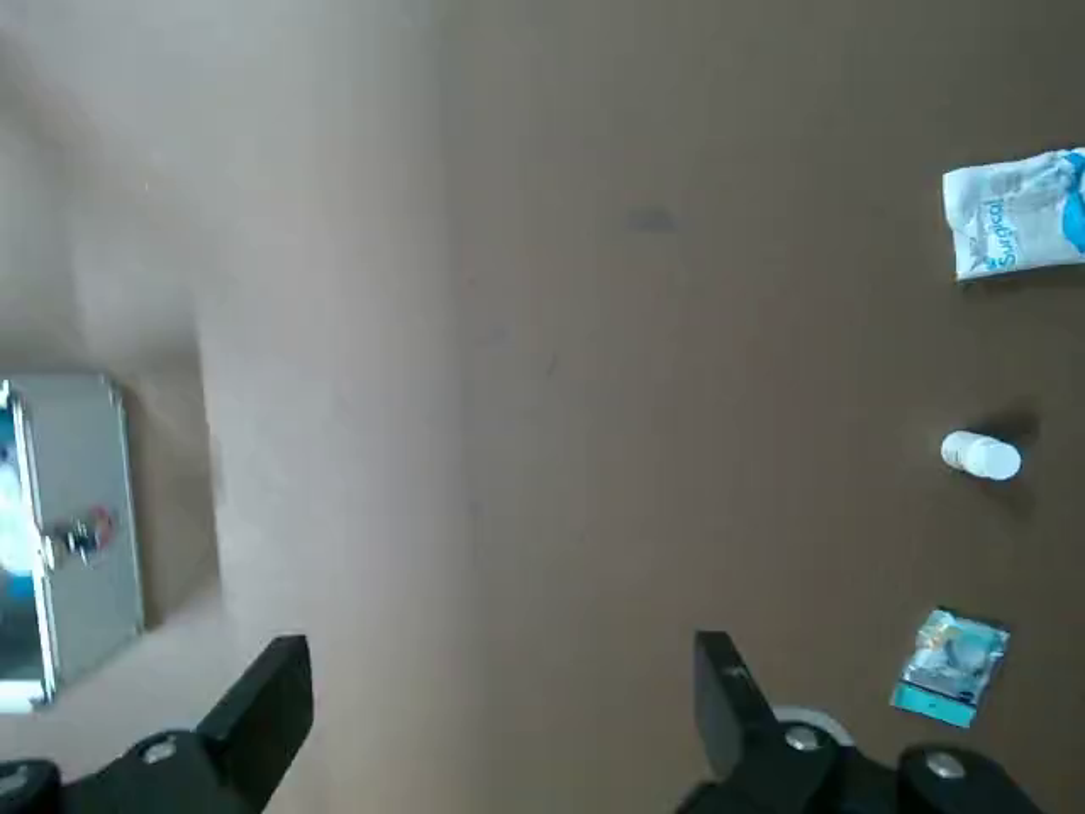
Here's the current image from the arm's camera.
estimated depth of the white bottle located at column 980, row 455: 52.4cm
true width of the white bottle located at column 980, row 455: 3.4cm
